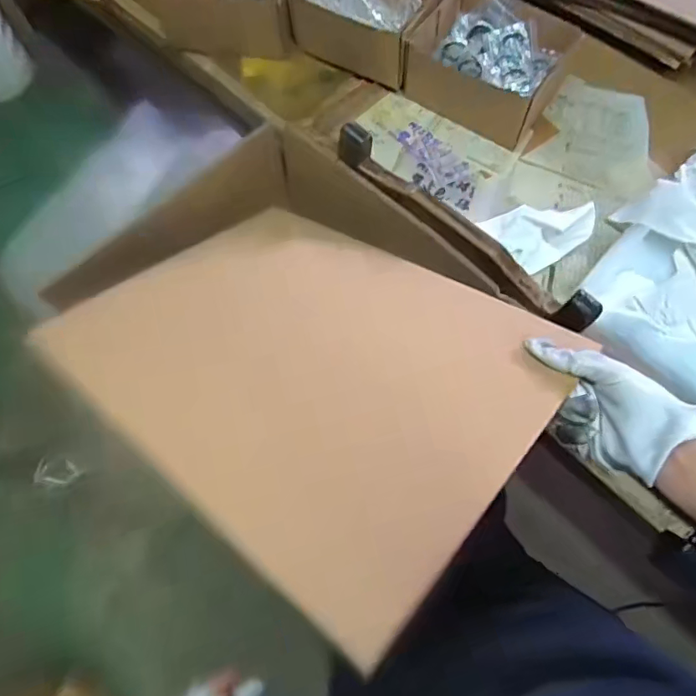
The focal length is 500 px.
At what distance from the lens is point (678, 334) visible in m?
0.61

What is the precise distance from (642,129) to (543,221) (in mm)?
276

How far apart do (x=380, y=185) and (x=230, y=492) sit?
0.42 m

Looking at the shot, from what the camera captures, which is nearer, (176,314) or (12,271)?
(176,314)

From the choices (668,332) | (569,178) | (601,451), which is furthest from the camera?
(569,178)

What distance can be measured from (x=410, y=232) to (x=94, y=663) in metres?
1.21

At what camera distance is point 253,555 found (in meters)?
0.62

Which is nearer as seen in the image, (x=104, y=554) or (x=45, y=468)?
(x=104, y=554)

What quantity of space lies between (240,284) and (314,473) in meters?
0.26

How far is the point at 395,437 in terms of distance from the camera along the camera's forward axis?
62.4 cm

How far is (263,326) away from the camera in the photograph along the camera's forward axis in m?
0.65

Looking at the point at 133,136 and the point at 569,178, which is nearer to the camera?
the point at 569,178

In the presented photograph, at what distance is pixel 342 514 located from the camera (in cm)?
63.4

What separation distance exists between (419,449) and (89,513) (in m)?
1.07

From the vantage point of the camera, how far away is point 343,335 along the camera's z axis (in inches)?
25.22

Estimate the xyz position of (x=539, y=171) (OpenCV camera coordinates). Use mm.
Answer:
(274, -252, 709)

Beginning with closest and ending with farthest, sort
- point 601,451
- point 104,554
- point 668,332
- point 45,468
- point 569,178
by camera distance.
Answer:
point 601,451, point 668,332, point 569,178, point 104,554, point 45,468

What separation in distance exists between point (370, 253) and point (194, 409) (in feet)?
0.96

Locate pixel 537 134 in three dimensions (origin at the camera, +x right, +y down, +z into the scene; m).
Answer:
(0.276, -0.311, 0.720)

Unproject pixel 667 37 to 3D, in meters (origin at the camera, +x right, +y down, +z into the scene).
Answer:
(0.484, -0.472, 0.746)

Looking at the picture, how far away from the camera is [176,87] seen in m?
1.33

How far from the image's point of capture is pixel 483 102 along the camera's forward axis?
71.1cm

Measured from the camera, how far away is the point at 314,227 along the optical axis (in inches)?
24.74
